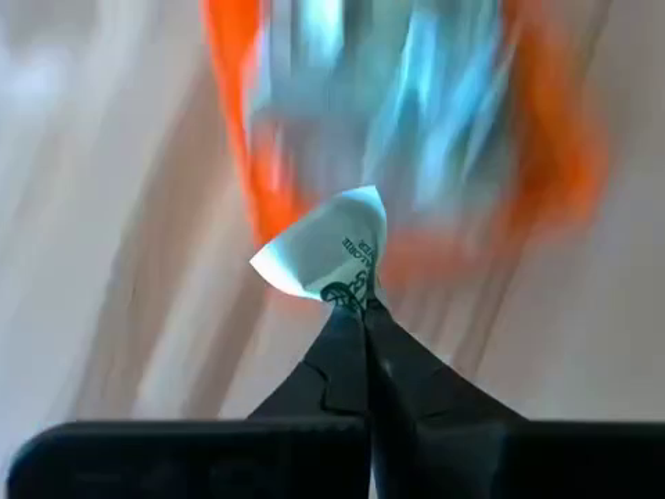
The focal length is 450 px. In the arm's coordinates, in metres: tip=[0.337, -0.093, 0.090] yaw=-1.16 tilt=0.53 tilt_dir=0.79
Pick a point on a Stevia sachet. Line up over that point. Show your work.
Stevia sachet: at (334, 250)
Where the gripper would land: (390, 325)
Gap right in the picture ≈ -0.007 m
Gap up in the picture ≈ 0.021 m
Picture right, in the arm's axes = (cos(yaw), sin(yaw)) = (cos(-1.16), sin(-1.16)) = (0.399, -0.917)
Picture up, in the arm's axes = (-sin(yaw), cos(yaw)) = (0.917, 0.399)
Move = gap right × picture right + gap up × picture up = -0.007 × (0.399, -0.917) + 0.021 × (0.917, 0.399) = (0.016, 0.015) m
Goal = tip + move = (0.337, -0.093) + (0.016, 0.015) = (0.353, -0.078) m
Length of the move = √(0.016² + 0.015²) = 0.022 m
Lined up to begin with (within 0.02 m)? 0.022 ≥ 0.02, so no
